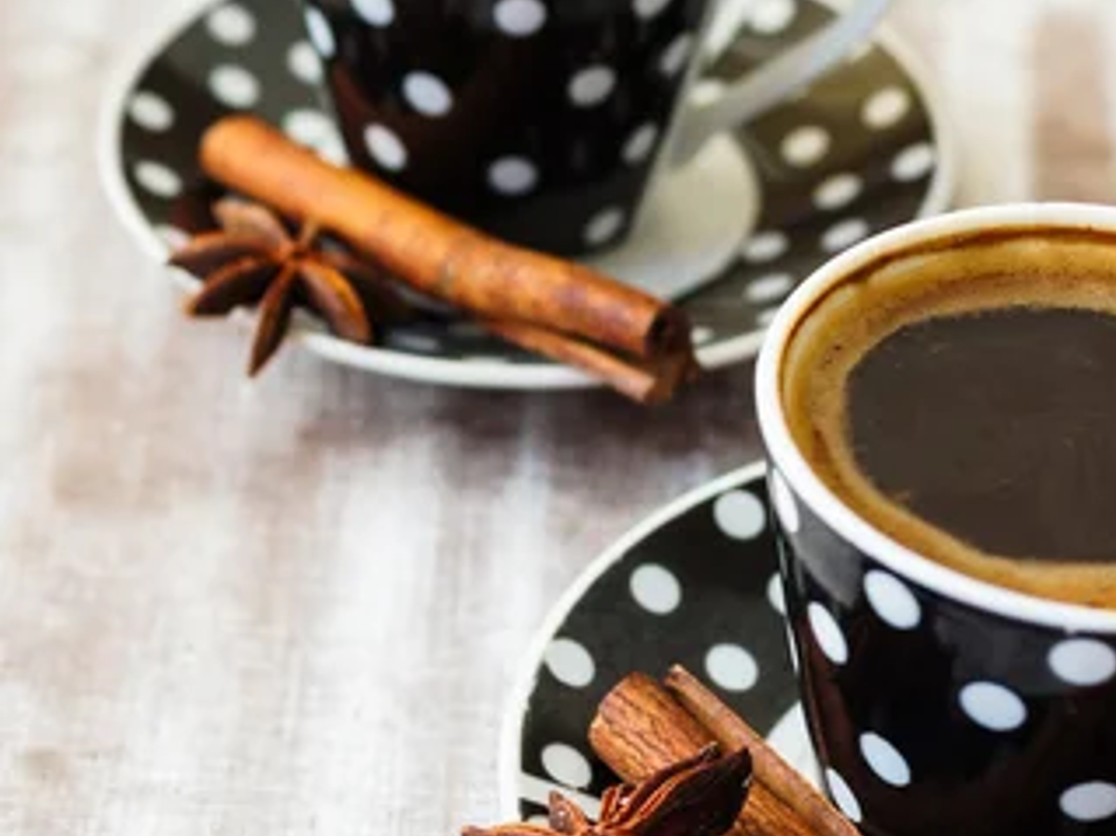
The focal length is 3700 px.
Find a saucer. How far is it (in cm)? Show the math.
Location: (683, 218)
Edge pixels: (110, 148), (949, 183)
Span in the image = sqrt((949 - 110)^2 + (183 - 148)^2) = 840 px
Actual span ≈ 11.5 cm
Distance from the camera = focal length * actual span / span in the image = 3700 * 11.5 / 840 = 50.7 cm
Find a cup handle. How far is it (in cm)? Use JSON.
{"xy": [837, 29], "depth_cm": 49.4}
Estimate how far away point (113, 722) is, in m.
0.433
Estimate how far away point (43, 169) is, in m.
0.509
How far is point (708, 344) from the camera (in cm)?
47.2
